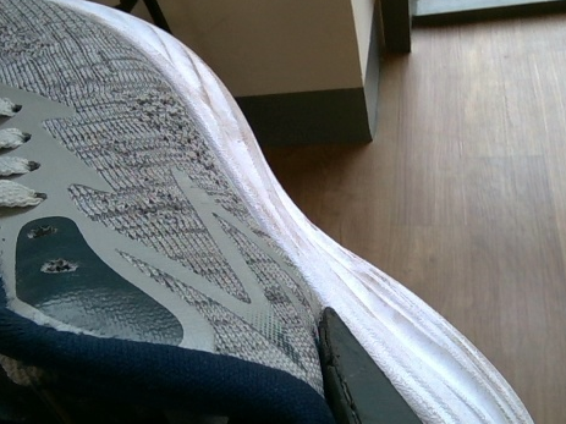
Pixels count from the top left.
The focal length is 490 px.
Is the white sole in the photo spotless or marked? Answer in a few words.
Marked with brownish smudges
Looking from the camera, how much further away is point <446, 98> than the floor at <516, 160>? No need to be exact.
0.11 m
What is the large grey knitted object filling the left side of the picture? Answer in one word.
Shoe
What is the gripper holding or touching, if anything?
The dark gripper finger at the bottom edge appears to be touching a grey sneaker with a white sole.
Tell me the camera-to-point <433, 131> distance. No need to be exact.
0.81 m
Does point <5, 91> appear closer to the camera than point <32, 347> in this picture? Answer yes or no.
no
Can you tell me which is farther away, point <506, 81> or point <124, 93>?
point <506, 81>
